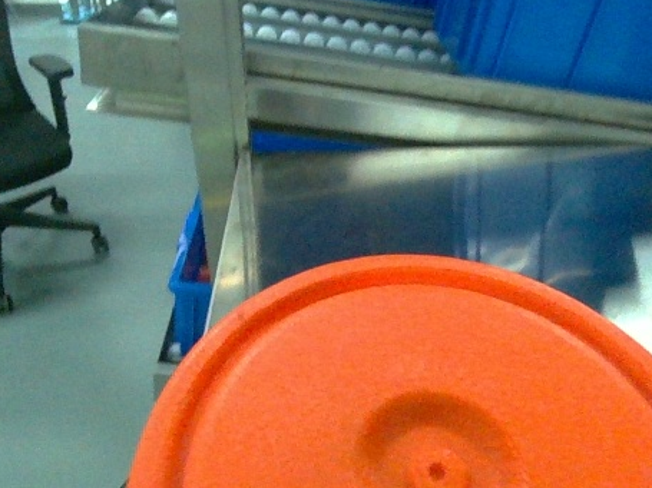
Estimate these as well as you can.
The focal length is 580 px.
As the crow flies, the spot at pixel [6, 295] to the orange round plastic lid at [444, 440] is 72.9 inches.
The camera is separated from the spot at pixel [646, 374] by 3.1 inches.
As far as I can tell, the orange round plastic lid at [444, 440] is 2.9 inches from the camera.
